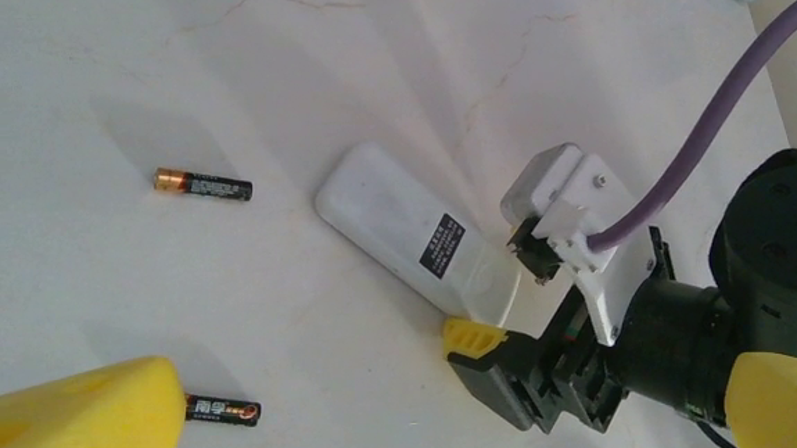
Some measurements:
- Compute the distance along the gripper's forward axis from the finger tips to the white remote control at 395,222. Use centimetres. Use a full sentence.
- The approach depth from the fingertips to the white remote control at 395,222 is about 18.9 cm.
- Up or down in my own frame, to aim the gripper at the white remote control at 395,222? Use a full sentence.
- In gripper coordinates, pointing straight at the white remote control at 395,222 requires the gripper to move down.
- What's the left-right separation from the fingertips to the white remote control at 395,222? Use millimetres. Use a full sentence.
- Measured sideways from the fingers, the position of the white remote control at 395,222 is 29 mm left.
